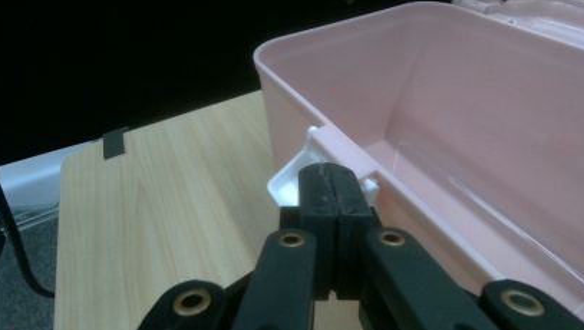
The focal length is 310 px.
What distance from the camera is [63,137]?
0.476m

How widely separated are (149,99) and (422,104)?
432 millimetres

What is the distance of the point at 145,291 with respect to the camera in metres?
0.215

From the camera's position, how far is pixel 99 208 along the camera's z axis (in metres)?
0.272

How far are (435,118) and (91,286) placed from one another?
304 millimetres

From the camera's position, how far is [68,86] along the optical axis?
0.445 metres

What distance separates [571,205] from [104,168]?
387mm

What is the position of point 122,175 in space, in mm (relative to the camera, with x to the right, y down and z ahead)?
(-162, 10, 299)

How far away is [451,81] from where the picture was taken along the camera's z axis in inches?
9.91

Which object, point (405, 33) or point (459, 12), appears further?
point (405, 33)

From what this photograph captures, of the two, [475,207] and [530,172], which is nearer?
[530,172]

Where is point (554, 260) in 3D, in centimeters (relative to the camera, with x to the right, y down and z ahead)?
(18.3, 6.7, 21.4)

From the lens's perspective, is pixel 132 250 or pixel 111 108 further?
pixel 111 108

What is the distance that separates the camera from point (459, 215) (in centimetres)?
24.4

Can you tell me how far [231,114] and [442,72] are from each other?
0.222 metres

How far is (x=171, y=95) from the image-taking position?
536mm

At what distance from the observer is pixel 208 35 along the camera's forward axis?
533 mm
